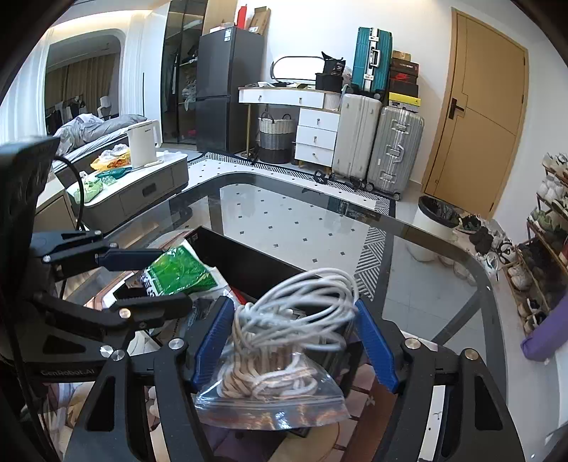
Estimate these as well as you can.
Say how far the point at column 345, row 84 is from the point at column 267, row 242.
(1) 1.7m (2) 0.8m
Answer:
1
Say how far the point at column 454, row 186 is from the point at column 381, row 91.
(1) 0.8m (2) 1.2m (3) 1.7m (4) 2.4m
Answer:
2
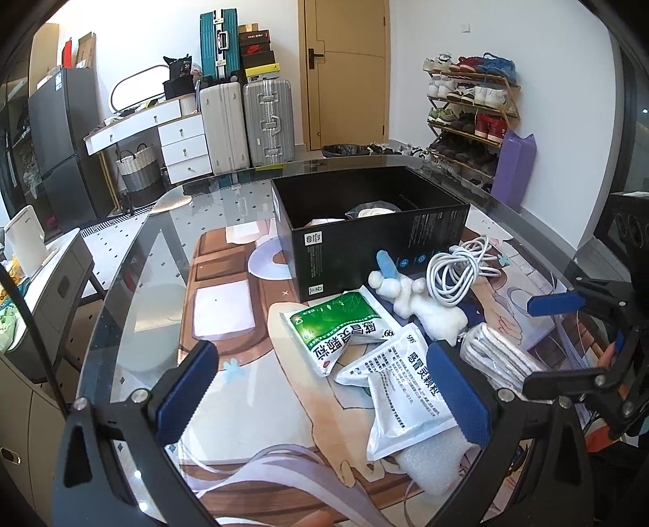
Say how far the point at column 447, row 294 is from the point at column 217, row 118.
(1) 2.8m (2) 1.8m
Answer:
2
Say how far the point at column 130, row 199 is from the point at column 430, row 175.
(1) 2.1m (2) 3.8m
Answer:
1
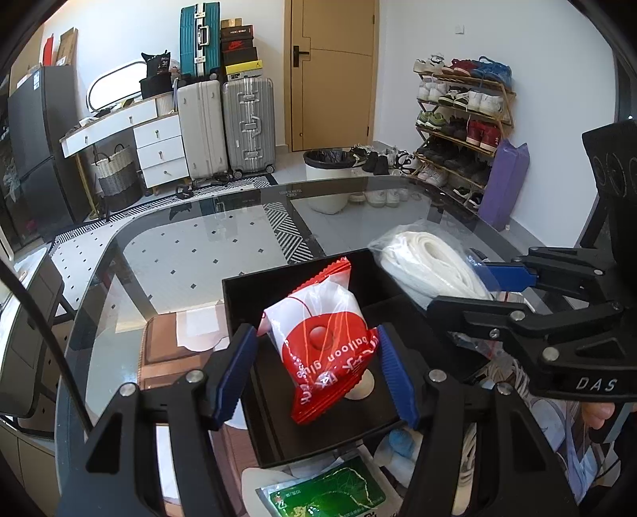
Say how far the point at column 429, row 200 is from the point at column 146, row 115.
(1) 1.7m (2) 3.2m
Answer:
1
Say how far the point at column 107, row 241 is from the point at column 438, row 86.
(1) 1.0m (2) 0.5m (3) 2.3m (4) 0.2m
Answer:
3
